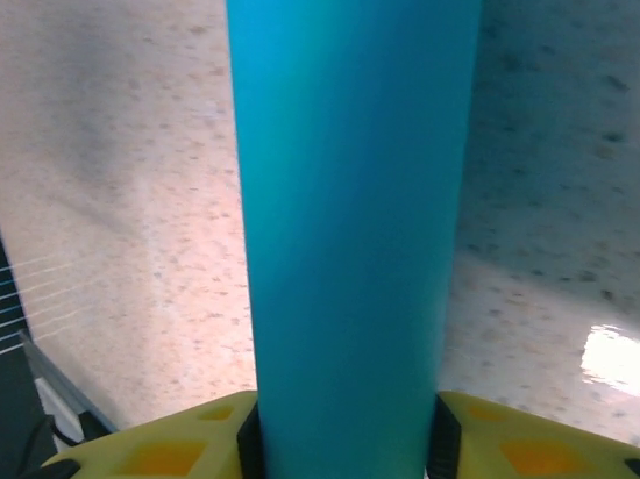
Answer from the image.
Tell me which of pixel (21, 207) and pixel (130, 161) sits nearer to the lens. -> Depth-wise, of pixel (21, 207) and pixel (130, 161), the nearer is pixel (130, 161).
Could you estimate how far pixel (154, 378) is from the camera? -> The scene depth at pixel (154, 378) is 323 millimeters.
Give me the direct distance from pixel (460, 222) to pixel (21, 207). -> Pixel (21, 207) lies at a distance from pixel (460, 222) of about 460 millimeters.
